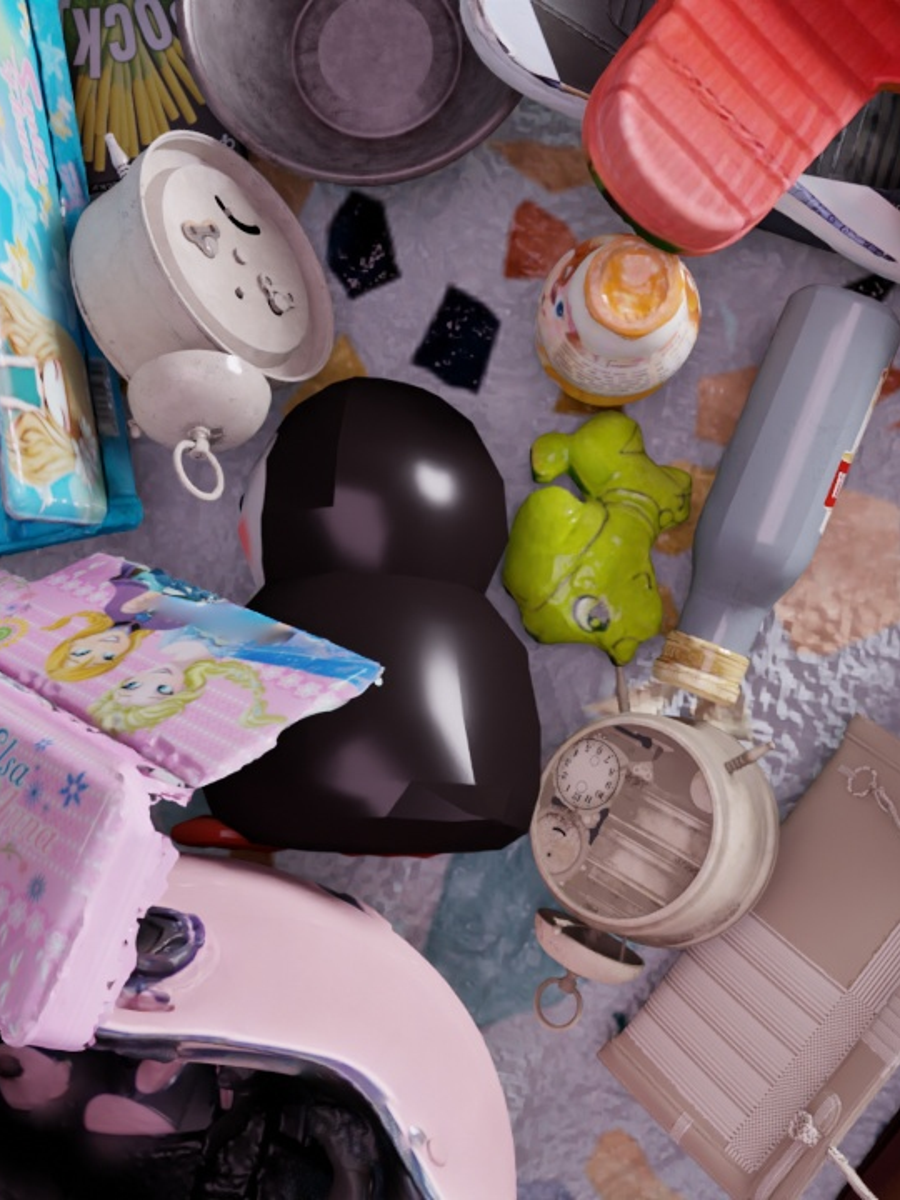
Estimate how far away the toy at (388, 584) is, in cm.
58.1
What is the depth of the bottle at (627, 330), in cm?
58.7
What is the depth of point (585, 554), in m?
0.608
